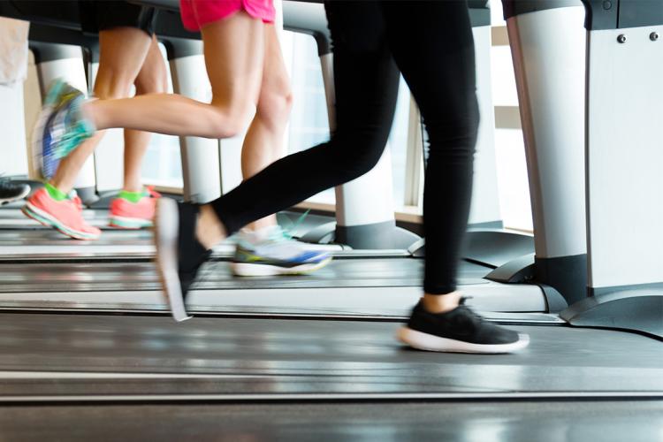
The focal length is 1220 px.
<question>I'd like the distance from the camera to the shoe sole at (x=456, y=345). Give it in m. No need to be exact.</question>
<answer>Roughly 2.4 m.</answer>
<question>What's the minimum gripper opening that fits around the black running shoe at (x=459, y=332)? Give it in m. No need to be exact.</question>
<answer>Roughly 0.1 m.</answer>
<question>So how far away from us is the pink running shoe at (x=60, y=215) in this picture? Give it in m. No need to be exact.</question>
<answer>Roughly 4.0 m.</answer>
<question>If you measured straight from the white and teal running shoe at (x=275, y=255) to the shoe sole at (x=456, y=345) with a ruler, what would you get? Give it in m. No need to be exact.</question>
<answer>Roughly 1.0 m.</answer>
